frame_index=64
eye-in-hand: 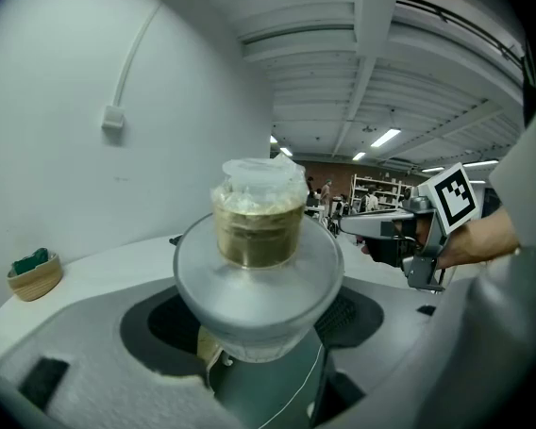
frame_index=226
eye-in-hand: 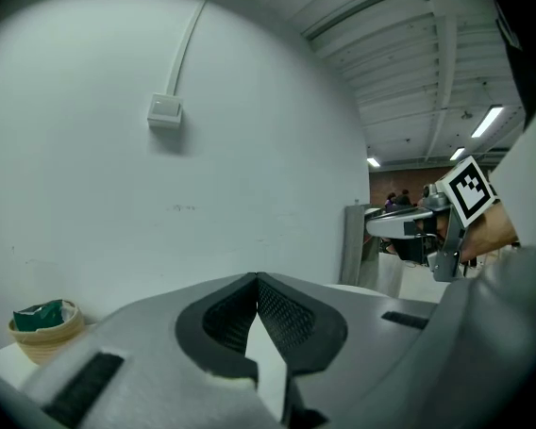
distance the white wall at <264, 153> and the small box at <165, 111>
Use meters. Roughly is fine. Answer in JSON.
{"answer_m": 0.4}

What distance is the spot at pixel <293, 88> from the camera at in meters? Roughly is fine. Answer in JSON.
{"answer_m": 0.6}

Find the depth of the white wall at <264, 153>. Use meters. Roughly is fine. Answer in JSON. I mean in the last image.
{"answer_m": 0.5}

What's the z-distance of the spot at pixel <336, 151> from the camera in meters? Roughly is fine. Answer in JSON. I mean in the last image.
{"answer_m": 0.9}

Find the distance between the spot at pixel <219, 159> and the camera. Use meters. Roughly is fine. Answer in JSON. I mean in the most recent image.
{"answer_m": 0.4}

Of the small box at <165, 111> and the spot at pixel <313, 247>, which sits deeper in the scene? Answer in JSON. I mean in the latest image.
{"answer": "spot at pixel <313, 247>"}

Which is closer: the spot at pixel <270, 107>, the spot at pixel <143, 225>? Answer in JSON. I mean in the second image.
{"answer": "spot at pixel <143, 225>"}

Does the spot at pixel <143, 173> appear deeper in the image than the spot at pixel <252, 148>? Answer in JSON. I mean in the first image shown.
{"answer": false}

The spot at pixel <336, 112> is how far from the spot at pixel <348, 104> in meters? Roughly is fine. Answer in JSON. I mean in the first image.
{"answer_m": 0.4}

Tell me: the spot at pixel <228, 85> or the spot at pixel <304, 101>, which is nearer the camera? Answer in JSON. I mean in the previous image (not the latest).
{"answer": "spot at pixel <228, 85>"}

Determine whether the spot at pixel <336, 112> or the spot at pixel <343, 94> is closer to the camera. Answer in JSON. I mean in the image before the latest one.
{"answer": "spot at pixel <343, 94>"}

